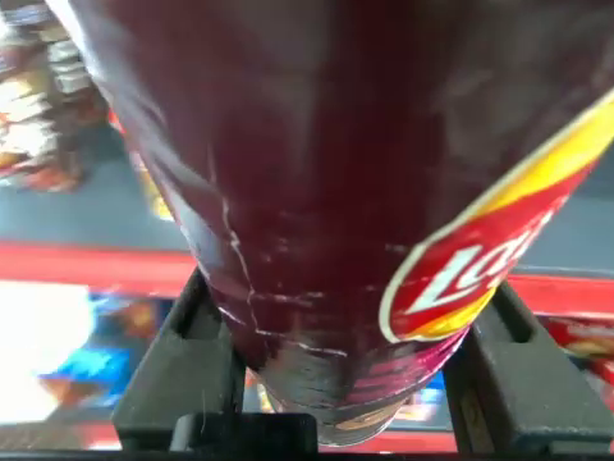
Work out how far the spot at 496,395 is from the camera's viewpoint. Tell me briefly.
Relative to the camera, the spot at 496,395 sits at a depth of 7.0 centimeters.
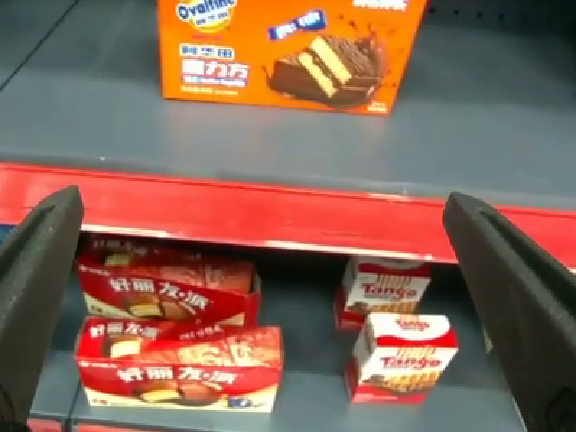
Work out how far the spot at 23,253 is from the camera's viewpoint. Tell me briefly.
Relative to the camera, the spot at 23,253 sits at a depth of 9.0 centimeters.
